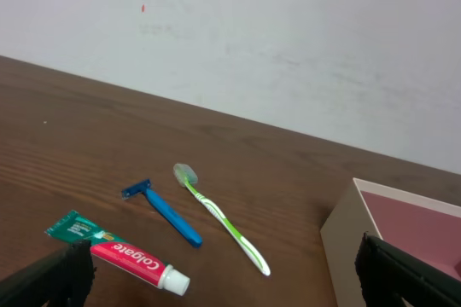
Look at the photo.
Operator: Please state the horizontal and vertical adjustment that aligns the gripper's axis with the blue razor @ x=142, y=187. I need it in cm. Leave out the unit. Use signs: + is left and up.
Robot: 9.6, -11.7
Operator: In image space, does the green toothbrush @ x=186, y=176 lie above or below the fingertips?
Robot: above
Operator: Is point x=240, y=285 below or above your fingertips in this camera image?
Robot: below
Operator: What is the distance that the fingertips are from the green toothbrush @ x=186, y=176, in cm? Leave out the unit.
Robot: 29.1
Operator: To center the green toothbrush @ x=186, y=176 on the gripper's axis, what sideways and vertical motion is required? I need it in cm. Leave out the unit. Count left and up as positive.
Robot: 4.6, -12.3
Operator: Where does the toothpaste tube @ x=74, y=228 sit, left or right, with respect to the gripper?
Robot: left
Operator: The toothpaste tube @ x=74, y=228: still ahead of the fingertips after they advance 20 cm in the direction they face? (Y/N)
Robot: N
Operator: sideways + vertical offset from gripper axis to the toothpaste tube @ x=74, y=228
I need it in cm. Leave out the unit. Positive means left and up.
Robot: 14.4, -11.5
